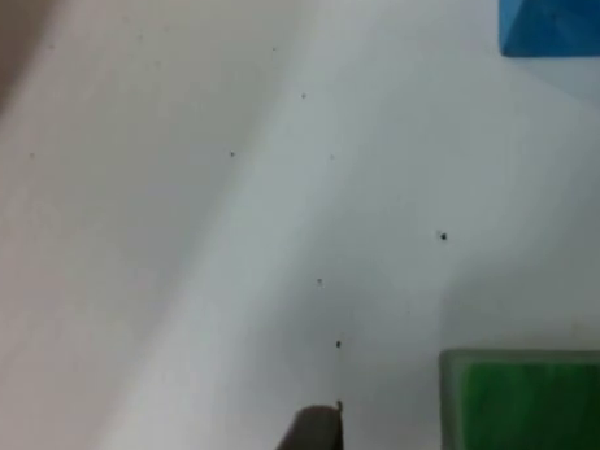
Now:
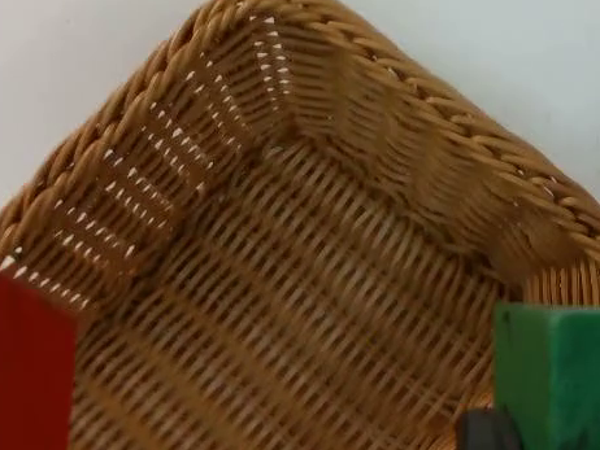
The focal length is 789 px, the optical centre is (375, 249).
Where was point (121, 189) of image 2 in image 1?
out of view
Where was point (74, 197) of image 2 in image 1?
out of view
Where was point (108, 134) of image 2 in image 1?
out of view
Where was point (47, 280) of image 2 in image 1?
out of view
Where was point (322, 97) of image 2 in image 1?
out of view
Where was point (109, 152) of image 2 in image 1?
out of view
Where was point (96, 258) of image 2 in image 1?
out of view
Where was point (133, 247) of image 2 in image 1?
out of view
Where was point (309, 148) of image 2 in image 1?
out of view
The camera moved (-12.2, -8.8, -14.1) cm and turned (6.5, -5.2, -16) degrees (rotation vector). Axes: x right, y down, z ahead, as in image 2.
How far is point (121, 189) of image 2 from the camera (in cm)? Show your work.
Same point in image 1: out of view, so can't triangulate
Depth: about 30.2 cm
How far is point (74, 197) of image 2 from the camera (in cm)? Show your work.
Same point in image 1: out of view, so can't triangulate
Depth: about 28.7 cm
